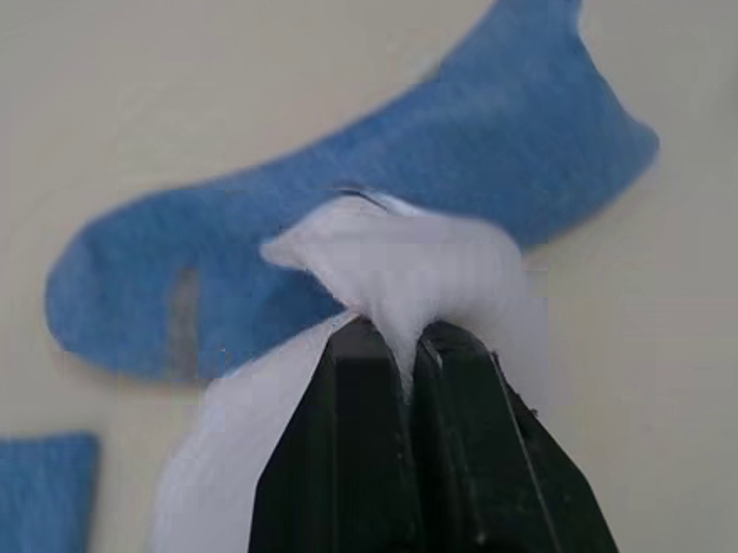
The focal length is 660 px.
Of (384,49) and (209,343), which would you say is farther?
(384,49)

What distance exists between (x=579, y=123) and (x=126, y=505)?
161 mm

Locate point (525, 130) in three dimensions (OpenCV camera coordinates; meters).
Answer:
(0.045, -0.042, 0.193)

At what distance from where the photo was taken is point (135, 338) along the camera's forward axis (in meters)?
0.171

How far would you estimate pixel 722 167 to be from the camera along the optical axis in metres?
0.214

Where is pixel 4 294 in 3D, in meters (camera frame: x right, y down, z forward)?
(-0.115, 0.006, 0.203)

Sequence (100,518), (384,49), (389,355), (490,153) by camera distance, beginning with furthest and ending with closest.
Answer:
(384,49) > (490,153) > (100,518) > (389,355)

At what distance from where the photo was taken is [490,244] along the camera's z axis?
10.3 cm

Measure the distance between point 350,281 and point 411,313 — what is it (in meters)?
0.012

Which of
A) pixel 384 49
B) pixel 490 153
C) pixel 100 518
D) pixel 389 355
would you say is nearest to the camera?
pixel 389 355

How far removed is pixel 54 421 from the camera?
17.3cm

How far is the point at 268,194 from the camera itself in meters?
0.199

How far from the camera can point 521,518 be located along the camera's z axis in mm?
60

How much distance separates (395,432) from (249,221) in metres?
0.134

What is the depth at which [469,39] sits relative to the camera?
0.679 feet

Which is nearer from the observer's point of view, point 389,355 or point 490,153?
point 389,355

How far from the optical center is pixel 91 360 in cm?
17.4

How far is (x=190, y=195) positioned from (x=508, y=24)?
0.109 m

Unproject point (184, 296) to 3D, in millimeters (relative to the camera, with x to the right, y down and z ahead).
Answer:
(-50, 5, 179)

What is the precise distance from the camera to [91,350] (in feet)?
0.567

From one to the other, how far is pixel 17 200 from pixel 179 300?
0.313 feet

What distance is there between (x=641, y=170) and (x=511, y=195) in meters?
0.050
